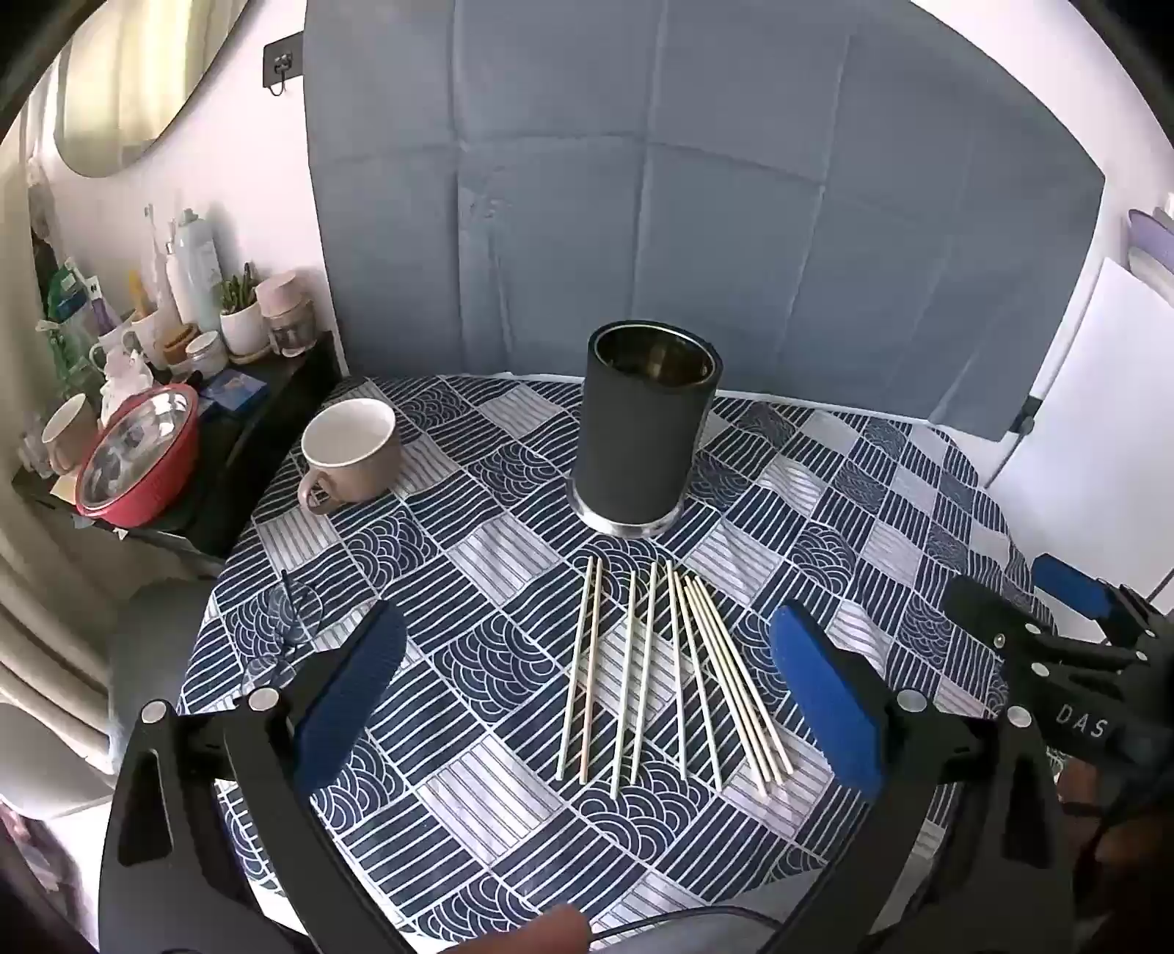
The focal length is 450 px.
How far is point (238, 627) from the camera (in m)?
0.300
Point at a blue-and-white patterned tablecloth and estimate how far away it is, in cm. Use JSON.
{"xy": [470, 558], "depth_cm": 38.8}
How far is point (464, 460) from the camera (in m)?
0.472
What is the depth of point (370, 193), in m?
0.400
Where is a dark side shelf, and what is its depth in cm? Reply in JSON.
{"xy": [242, 432], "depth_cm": 38.2}
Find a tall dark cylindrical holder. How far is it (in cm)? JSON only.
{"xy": [646, 425], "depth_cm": 33.8}
